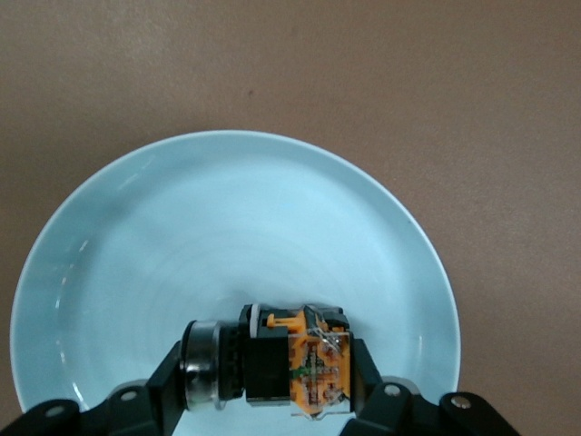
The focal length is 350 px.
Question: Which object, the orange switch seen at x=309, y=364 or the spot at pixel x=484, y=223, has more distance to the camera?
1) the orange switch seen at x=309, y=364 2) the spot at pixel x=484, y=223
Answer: 2)

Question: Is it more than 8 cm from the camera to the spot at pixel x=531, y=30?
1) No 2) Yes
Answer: 2)

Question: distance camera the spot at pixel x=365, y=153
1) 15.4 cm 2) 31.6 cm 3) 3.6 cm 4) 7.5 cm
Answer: 1)

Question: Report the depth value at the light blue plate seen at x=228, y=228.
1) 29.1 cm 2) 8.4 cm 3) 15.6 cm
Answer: 3)

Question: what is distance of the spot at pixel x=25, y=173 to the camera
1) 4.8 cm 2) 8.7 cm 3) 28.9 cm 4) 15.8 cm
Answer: 4)

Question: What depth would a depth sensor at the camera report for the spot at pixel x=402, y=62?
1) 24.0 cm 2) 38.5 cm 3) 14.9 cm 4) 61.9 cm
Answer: 3)

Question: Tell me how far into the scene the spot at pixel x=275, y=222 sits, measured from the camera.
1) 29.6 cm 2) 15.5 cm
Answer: 2)

